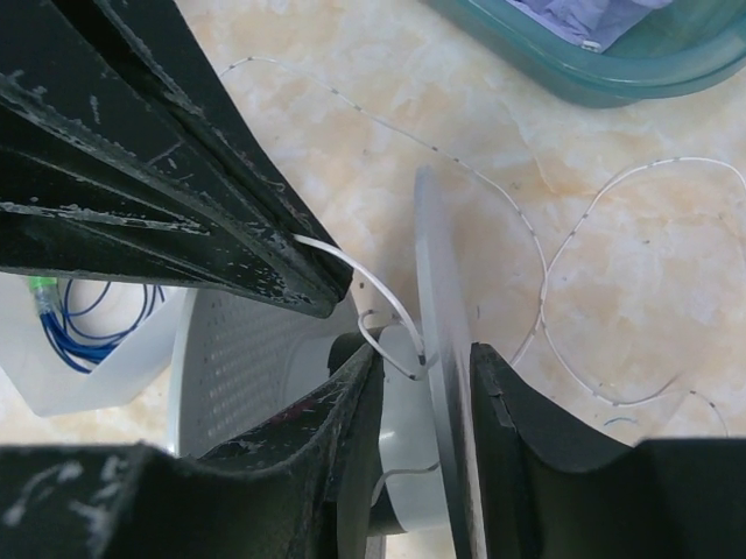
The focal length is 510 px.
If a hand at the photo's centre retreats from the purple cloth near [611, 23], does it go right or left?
left
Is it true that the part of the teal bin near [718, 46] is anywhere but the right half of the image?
no
